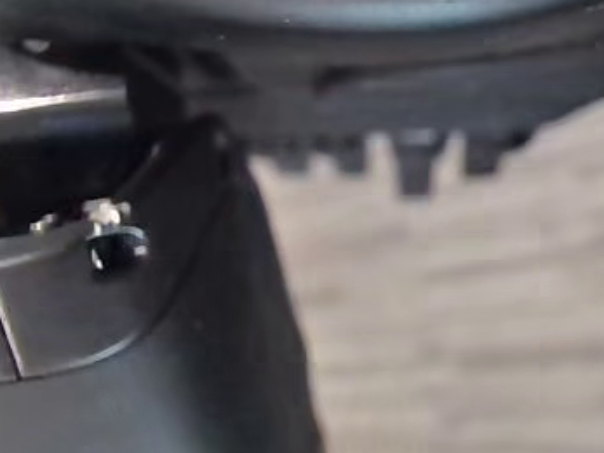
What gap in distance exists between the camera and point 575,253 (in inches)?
25.99

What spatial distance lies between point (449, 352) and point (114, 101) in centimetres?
79.3

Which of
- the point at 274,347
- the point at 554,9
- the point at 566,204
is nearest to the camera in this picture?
the point at 554,9

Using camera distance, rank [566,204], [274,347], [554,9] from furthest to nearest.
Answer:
1. [566,204]
2. [274,347]
3. [554,9]

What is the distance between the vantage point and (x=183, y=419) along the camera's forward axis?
59mm

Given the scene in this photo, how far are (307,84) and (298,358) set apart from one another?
0.039 metres

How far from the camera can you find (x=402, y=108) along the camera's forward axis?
0.071 meters

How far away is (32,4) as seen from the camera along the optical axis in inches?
2.02

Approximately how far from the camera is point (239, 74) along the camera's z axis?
0.061 meters

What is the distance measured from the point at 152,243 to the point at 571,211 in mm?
701

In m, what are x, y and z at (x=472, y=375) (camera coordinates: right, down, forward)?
(0.255, 0.223, 0.772)

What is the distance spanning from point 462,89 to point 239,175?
0.100ft

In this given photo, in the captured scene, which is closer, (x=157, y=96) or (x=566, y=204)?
(x=157, y=96)

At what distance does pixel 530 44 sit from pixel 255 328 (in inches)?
1.80

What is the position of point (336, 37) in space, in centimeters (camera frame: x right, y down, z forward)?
(0.4, -1.9, 5.2)

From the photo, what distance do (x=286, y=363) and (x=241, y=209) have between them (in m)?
0.023

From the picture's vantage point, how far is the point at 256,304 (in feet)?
0.224

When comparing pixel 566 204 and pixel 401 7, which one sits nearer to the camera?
pixel 401 7

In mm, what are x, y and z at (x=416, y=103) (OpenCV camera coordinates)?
(15, -16, 69)

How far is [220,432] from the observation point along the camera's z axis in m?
0.062

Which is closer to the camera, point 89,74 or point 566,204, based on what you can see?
point 89,74

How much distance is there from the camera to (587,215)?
645 millimetres

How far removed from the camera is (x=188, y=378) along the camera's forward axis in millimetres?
59
